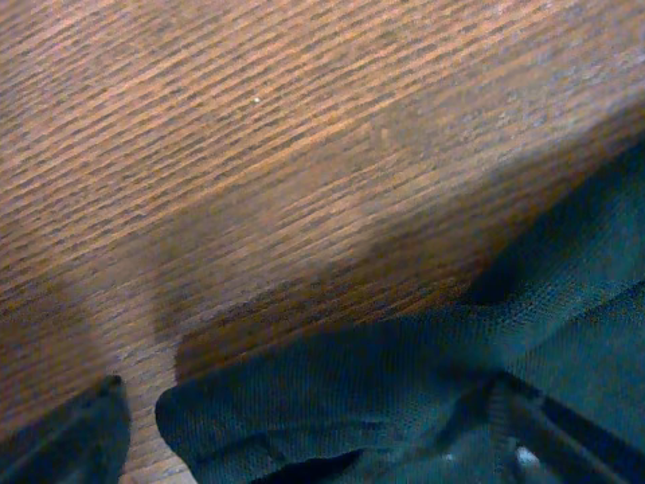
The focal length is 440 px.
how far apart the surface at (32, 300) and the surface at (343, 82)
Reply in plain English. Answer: The distance is about 3.8 in.
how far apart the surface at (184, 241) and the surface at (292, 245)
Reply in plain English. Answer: The distance is about 1.1 in.
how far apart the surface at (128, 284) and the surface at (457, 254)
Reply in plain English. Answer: The distance is about 3.2 in.
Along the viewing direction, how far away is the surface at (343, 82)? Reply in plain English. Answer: It's about 4.0 in away.
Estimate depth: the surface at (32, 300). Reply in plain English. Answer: 4.4 in or so.
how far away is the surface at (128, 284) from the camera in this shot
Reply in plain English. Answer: I'd estimate 4.3 in.
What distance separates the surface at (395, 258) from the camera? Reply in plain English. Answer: Roughly 4.1 in from the viewpoint.
